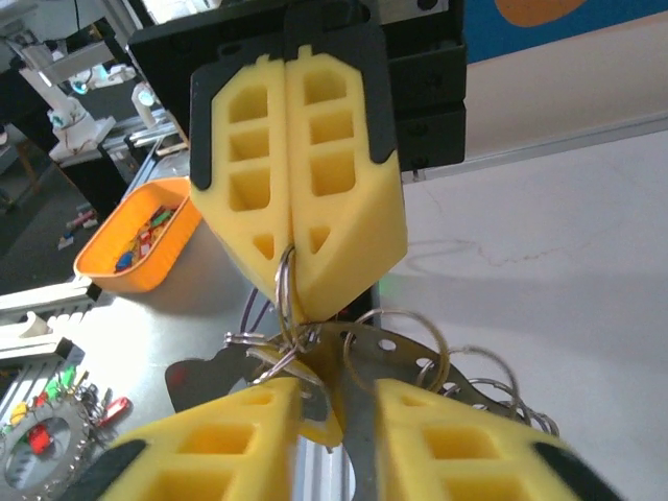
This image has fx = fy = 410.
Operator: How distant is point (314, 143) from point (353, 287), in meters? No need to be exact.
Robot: 0.04 m.
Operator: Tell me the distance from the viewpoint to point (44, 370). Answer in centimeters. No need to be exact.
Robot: 65 cm.
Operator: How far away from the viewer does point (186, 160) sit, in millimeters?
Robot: 986 mm.
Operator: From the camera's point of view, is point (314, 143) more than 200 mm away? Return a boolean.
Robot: False
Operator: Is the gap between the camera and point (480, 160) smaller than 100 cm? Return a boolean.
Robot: True
